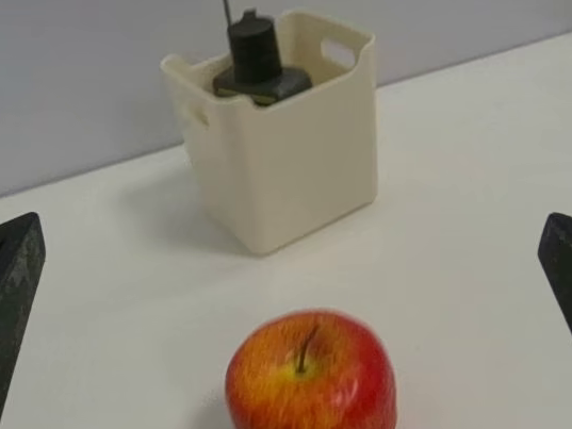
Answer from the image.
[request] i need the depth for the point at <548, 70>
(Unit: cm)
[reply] 63.6 centimeters
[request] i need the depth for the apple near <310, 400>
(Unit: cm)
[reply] 28.8 centimeters
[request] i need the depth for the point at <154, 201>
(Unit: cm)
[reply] 55.2 centimeters
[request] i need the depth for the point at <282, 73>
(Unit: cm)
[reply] 45.9 centimeters
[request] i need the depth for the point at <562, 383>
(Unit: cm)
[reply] 35.8 centimeters
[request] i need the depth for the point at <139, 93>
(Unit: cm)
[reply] 59.2 centimeters
